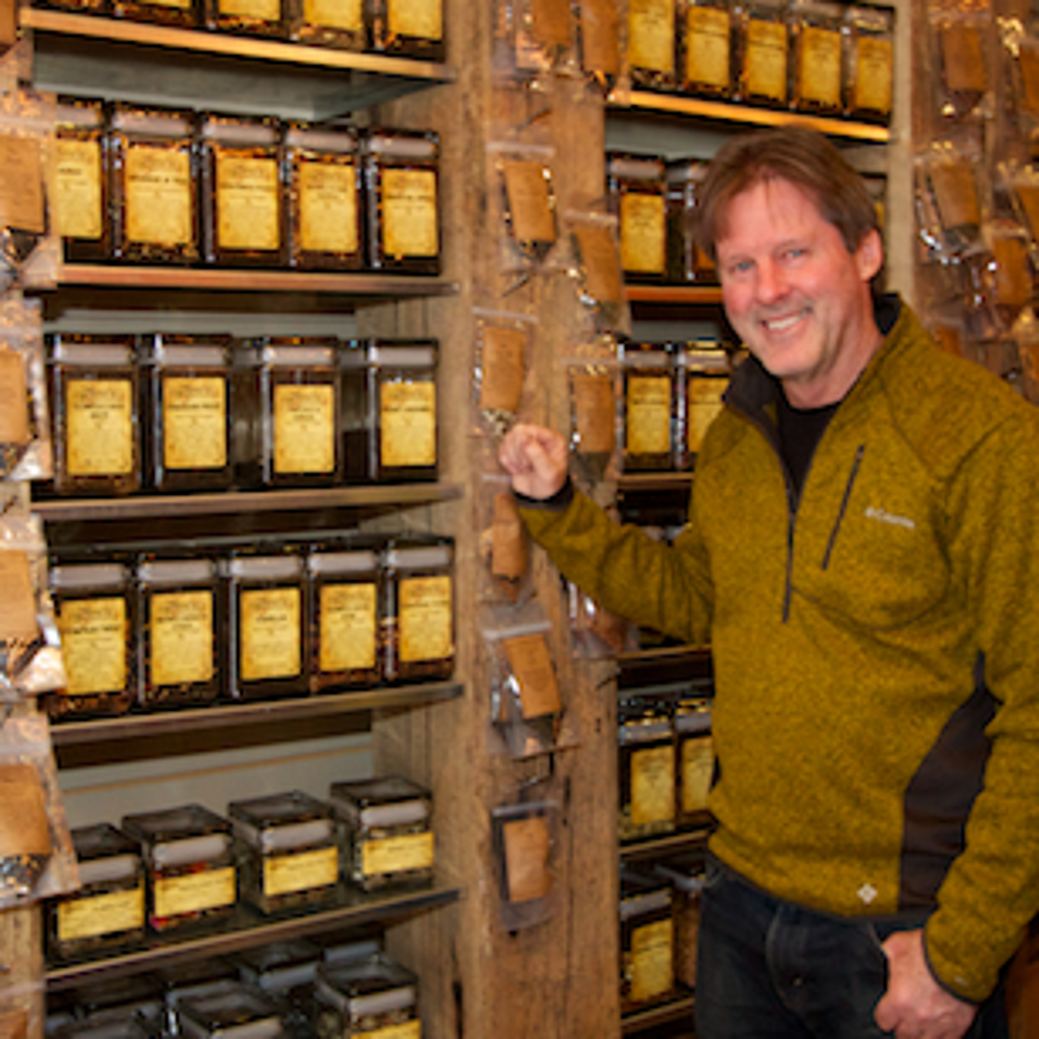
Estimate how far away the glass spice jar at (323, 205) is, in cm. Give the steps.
Endpoints: (320, 125), (325, 269)
Actual size ≈ 23.8 cm
Size in the image = sqrt((325 - 320)^2 + (269 - 125)^2) = 144 px
Focal length ≈ 1410 px
Depth = focal length * actual size / size in the image = 1410 * 23.8 / 144 = 233.0 cm
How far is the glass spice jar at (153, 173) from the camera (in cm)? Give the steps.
Endpoints: (148, 108), (155, 263)
Actual size ≈ 23.9 cm
Size in the image = sqrt((155 - 148)^2 + (263 - 108)^2) = 155 px
Depth = focal length * actual size / size in the image = 1410 * 23.9 / 155 = 217.4 cm
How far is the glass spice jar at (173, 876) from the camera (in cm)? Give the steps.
Endpoints: (172, 807), (193, 928)
Actual size ≈ 20.1 cm
Size in the image = sqrt((193 - 172)^2 + (928 - 807)^2) = 123 px
Depth = focal length * actual size / size in the image = 1410 * 20.1 / 123 = 230.4 cm
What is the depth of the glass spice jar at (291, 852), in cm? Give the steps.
Endpoints: (285, 792), (284, 914)
Actual size ≈ 20.8 cm
Size in the image = sqrt((285 - 284)^2 + (914 - 792)^2) = 122 px
Depth = focal length * actual size / size in the image = 1410 * 20.8 / 122 = 240.4 cm
